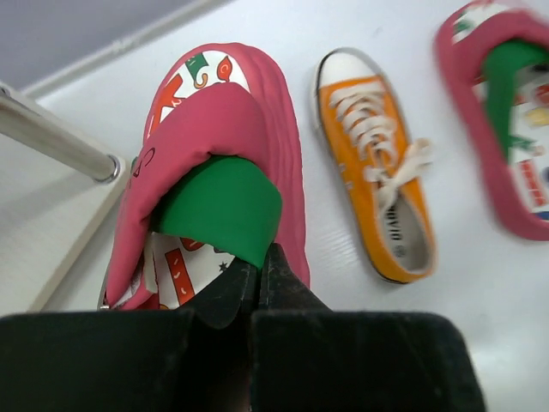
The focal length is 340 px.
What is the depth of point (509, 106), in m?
0.29
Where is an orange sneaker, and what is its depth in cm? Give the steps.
Location: (358, 119)
Endpoints: (341, 178), (430, 143)
Apparent span = √((430 - 341)² + (178 - 143)²) = 96 px
Actual span ≈ 8.5 cm
Depth = focal length · actual span / apparent span = 340 · 8.5 / 96 = 30.1 cm
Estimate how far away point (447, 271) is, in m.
0.33
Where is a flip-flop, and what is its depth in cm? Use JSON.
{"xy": [491, 45], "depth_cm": 29.1}
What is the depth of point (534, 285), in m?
0.31
